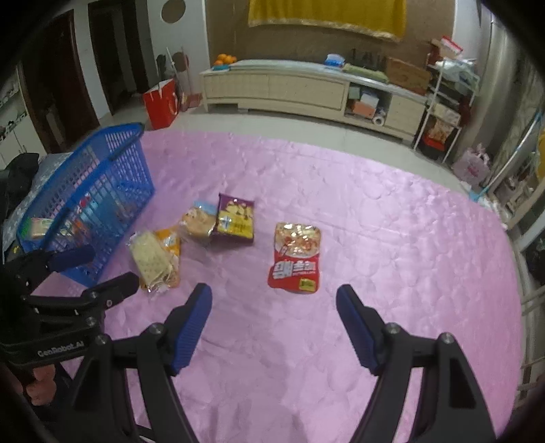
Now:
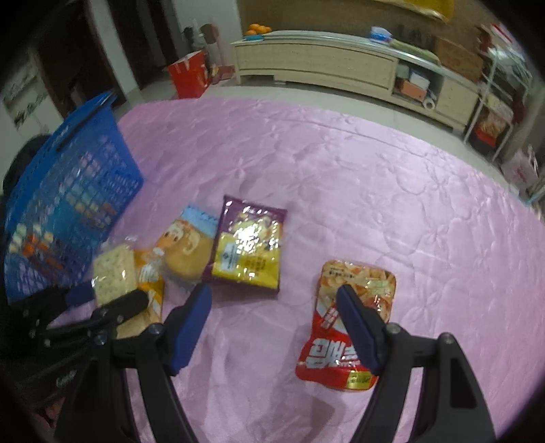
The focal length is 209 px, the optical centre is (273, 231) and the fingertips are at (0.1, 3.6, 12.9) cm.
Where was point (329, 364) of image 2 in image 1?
[286, 274]
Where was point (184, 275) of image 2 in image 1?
[200, 233]
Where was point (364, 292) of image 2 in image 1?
[300, 236]
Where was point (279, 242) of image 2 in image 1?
[251, 216]
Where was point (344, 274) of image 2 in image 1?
[288, 228]
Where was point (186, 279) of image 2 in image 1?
[199, 238]
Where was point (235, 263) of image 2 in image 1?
[229, 225]
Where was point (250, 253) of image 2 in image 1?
[237, 221]
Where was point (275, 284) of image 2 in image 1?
[251, 236]
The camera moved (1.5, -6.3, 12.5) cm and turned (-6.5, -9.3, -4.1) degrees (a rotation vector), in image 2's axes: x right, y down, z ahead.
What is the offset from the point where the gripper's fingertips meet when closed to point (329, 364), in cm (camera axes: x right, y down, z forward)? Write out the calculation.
In image 1: (286, 274)
Lens distortion: too large to triangulate
Depth by eye ≈ 11.5 cm
Right of the camera ≈ 3.7 cm
Down from the camera ≈ 8.8 cm
From the fingertips = (right, down, depth) − fingertips = (3.7, 8.8, 11.5) − (0.1, 3.6, 12.9) = (3.6, 5.2, -1.4) cm
Between the fingers? no
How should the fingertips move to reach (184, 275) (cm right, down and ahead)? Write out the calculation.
In image 1: (200, 233)
Lens distortion: small
Without the rotation = (200, 233) rotated by (6.5, 9.3, 4.1) degrees = (237, 206)
Parallax in y = 206 − 275 = -69 px
Pixels from centre = 206 − 231 = -25 px
Depth = (focal length × move down − pixels from centre × move ahead) ÷ parallax = (209 × (-6.3) − (-25) × 12.5) ÷ (-69) = (-1316.7 − (-312.5)) ÷ (-69) = -1004.2 ÷ (-69) = 14.6 cm
Right of the camera ≈ -6.7 cm
Down from the camera ≈ 3.3 cm
From the fingertips = (right, down, depth) − fingertips = (-6.7, 3.3, 14.6) − (0.1, 3.6, 12.9) = (-6.8, -0.3, 1.7) cm
Between the fingers? no
